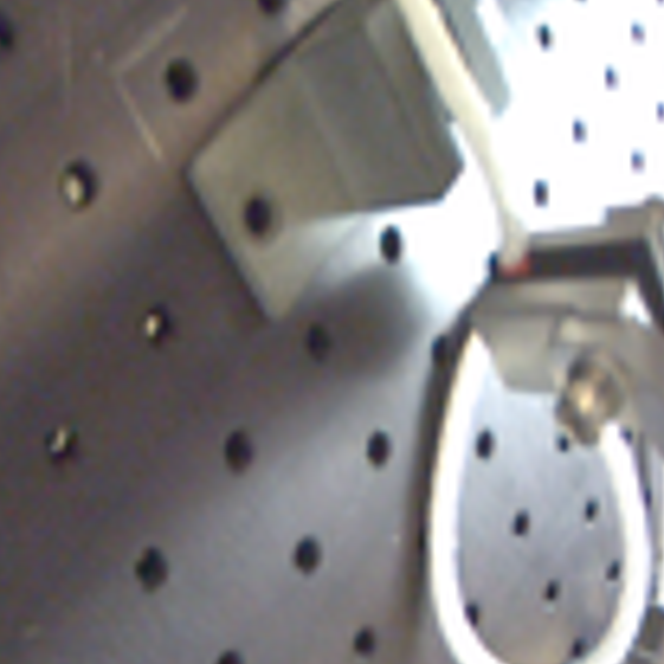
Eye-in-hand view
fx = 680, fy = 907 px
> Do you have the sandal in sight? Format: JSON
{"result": false}
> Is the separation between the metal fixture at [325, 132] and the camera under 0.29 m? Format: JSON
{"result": true}
